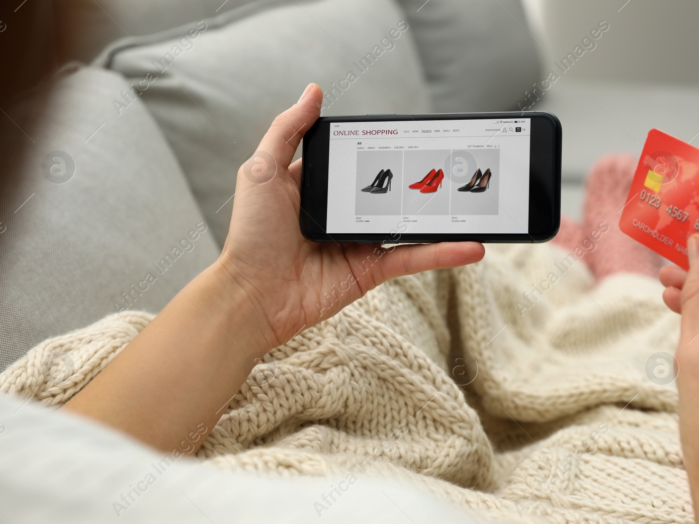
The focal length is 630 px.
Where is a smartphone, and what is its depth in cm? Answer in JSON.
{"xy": [432, 177], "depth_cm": 34.7}
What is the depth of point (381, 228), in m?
0.35
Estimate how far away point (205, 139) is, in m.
0.47
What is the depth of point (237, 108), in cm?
47.5
